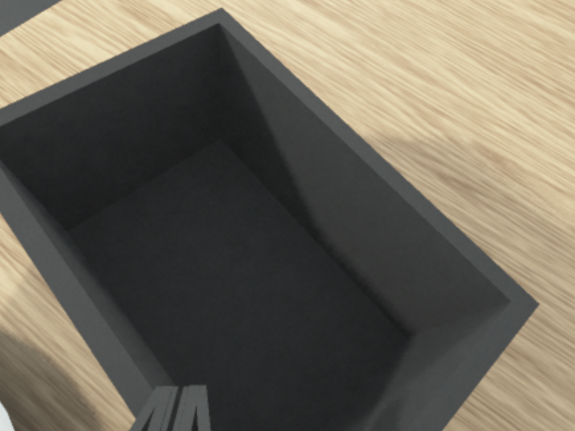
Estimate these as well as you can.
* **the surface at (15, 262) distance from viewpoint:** 174 mm
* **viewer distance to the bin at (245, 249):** 190 mm
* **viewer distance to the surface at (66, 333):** 166 mm
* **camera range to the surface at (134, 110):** 151 mm
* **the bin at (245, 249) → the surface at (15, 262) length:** 103 mm
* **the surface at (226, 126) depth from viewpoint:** 198 mm
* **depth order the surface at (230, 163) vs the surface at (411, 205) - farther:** The surface at (230, 163)
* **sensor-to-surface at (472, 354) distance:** 108 mm
